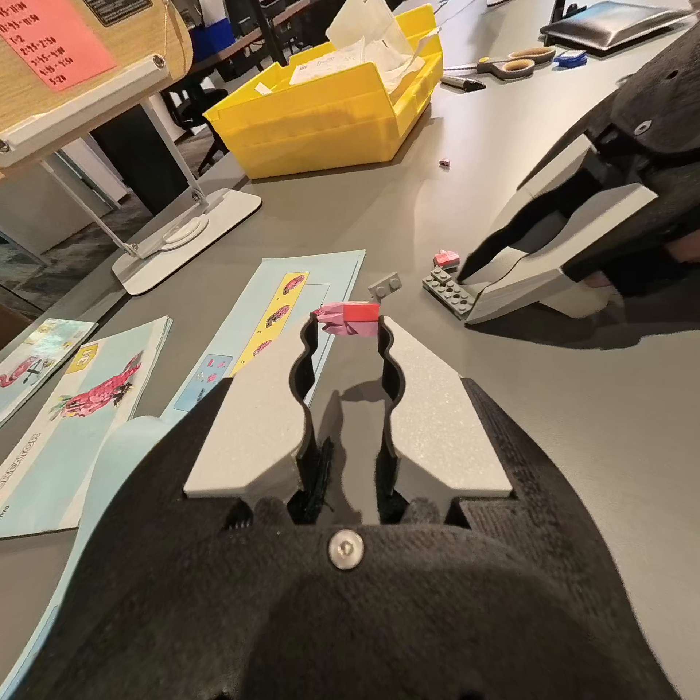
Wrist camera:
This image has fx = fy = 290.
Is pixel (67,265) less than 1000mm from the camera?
no

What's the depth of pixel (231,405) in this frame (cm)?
around 8.4cm

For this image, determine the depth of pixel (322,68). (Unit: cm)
around 39.2cm

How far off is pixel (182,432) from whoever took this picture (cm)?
around 7.5cm

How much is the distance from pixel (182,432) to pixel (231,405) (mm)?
around 13mm

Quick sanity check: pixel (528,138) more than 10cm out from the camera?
yes

